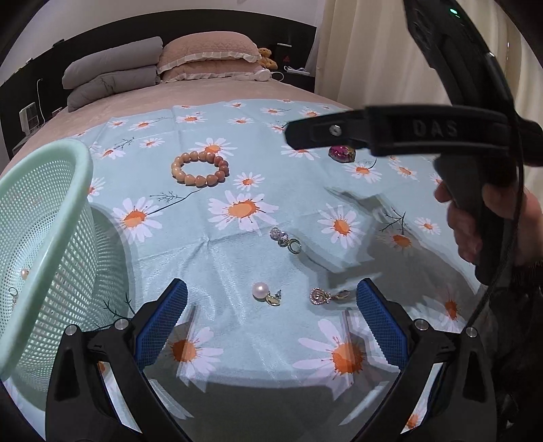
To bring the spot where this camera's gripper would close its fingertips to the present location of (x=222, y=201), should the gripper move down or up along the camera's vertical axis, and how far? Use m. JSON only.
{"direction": "up", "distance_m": 0.054}

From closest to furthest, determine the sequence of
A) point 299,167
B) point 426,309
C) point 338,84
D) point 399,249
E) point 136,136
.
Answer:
point 426,309 → point 399,249 → point 299,167 → point 136,136 → point 338,84

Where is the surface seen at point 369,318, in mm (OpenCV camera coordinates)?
(51, 50, 91)

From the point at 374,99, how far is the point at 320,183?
1232 millimetres

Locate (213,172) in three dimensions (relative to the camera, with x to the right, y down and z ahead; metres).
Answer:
(-0.068, -0.057, 0.232)

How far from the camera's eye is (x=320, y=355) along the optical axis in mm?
108

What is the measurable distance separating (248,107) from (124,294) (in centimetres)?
47.1

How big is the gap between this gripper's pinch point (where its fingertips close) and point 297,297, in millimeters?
28

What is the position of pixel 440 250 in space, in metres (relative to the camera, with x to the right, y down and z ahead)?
(0.204, 0.034, 0.190)

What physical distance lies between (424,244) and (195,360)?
250 mm

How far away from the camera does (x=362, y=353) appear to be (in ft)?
0.355

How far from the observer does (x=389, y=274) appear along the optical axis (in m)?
0.161

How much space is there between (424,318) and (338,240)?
4.30 inches

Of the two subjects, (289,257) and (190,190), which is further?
(190,190)

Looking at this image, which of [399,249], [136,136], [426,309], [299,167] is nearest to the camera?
[426,309]

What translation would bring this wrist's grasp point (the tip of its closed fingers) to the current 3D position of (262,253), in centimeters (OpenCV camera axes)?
(-0.7, -1.0, 3.1)

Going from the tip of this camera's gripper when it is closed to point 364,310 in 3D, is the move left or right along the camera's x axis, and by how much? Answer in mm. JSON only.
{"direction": "right", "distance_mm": 51}

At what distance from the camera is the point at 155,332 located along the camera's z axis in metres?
0.071

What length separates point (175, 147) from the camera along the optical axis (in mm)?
264

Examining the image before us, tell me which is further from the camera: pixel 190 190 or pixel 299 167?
pixel 299 167

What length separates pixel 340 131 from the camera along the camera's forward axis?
9.2cm

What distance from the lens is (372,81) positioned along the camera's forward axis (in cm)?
99.4

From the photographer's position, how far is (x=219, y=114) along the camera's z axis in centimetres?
39.5

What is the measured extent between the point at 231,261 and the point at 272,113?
1.299 feet

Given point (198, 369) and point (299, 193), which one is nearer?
point (198, 369)

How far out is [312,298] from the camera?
14.0 cm

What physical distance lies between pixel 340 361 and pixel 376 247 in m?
0.119
